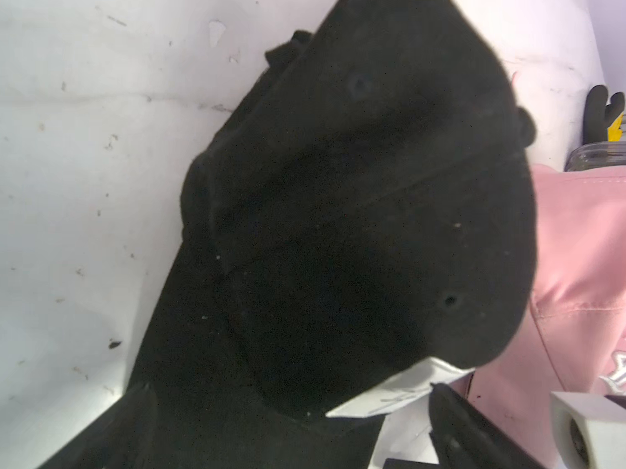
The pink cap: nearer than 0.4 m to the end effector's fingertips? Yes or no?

Yes

